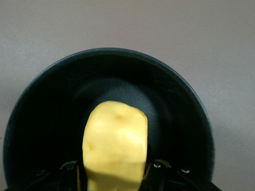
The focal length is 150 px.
> The yellow potato at <115, 144> and the spot at <144, 66>: distance?
[1] 0.025 meters
[2] 0.042 meters
[3] 0.071 meters
3
> Quick one: depth of the yellow potato at <115, 144>?
[1] 0.208 meters
[2] 0.115 meters
2
> Distance of the spot at <77, 54> relative to the spot at <210, 167>?
[1] 0.415 meters
[2] 0.142 meters
[3] 0.243 meters
[4] 0.083 meters
2
